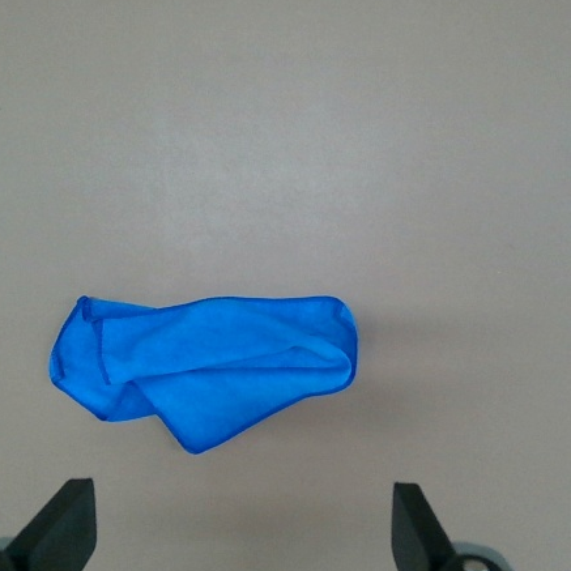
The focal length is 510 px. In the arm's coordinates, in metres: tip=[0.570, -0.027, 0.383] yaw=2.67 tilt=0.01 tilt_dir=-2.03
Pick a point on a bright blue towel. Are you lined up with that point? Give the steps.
Bright blue towel: pixel (213, 365)
Going straight down, the gripper lands at: (268, 328)
Gap right in the picture ≈ -0.059 m
Gap up in the picture ≈ -0.039 m
Picture right, in the arm's axes = (cos(yaw), sin(yaw)) = (cos(2.67), sin(2.67)) = (-0.891, 0.454)
Picture up, in the arm's axes = (-sin(yaw), cos(yaw)) = (-0.454, -0.891)
Move = gap right × picture right + gap up × picture up = -0.059 × (-0.891, 0.454) + (-0.039) × (-0.454, -0.891) = (0.070, 0.008) m
Goal = tip + move = (0.570, -0.027) + (0.070, 0.008) = (0.640, -0.019) m
Distance to move = √(0.070² + 0.008²) = 0.070 m
Lined up (within 0.02 m)? 0.070 ≥ 0.02, so no
